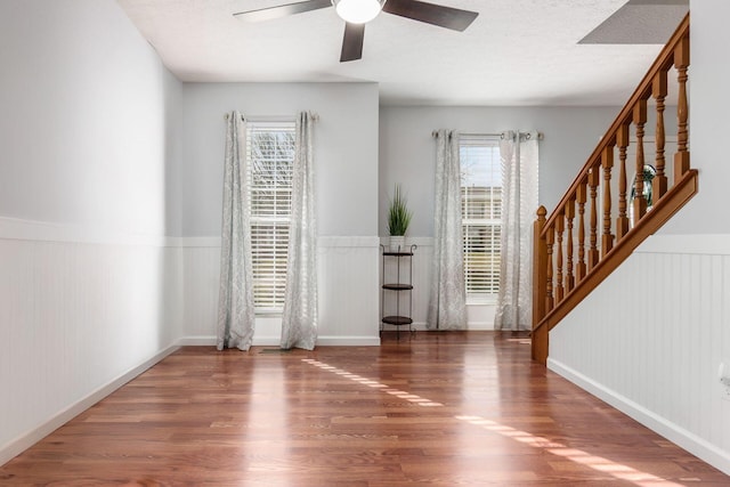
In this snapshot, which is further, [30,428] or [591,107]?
[591,107]

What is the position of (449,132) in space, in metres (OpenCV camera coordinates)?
(0.96, -1.25, 5.60)

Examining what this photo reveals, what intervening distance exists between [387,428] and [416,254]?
10.6 feet

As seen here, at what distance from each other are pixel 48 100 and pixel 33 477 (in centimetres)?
178

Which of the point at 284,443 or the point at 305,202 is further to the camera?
the point at 305,202

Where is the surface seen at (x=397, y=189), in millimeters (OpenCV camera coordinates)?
(373, -616, 5691)

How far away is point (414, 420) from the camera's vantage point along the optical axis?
2.71 meters

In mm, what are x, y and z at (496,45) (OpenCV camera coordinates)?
(1054, -1587, 3963)

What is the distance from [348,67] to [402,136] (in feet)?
4.67

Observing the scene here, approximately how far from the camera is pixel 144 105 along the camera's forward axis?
12.7 ft

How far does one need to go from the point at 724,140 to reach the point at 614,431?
150 centimetres

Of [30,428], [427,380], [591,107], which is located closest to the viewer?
[30,428]

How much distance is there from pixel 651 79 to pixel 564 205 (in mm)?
1259

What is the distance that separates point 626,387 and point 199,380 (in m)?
2.78

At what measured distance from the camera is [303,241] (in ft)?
15.3

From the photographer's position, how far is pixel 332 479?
202 cm

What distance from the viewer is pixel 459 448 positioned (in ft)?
7.63

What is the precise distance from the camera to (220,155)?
4.83m

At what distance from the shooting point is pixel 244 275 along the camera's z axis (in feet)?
15.3

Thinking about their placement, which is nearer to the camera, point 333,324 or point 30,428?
point 30,428

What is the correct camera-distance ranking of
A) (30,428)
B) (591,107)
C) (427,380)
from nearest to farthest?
(30,428)
(427,380)
(591,107)

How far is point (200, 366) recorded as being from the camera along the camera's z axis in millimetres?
3957

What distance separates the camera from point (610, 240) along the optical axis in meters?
3.20
